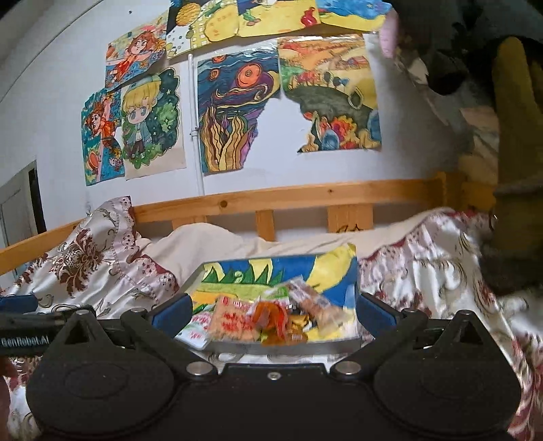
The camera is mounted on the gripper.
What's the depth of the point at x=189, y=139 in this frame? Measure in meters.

0.713

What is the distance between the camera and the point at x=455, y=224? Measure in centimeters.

37.8

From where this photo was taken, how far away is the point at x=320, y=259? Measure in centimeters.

53.7

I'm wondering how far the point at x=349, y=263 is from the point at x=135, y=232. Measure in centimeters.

59.8

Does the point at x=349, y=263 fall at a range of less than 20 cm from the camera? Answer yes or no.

No

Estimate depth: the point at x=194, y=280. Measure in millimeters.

567

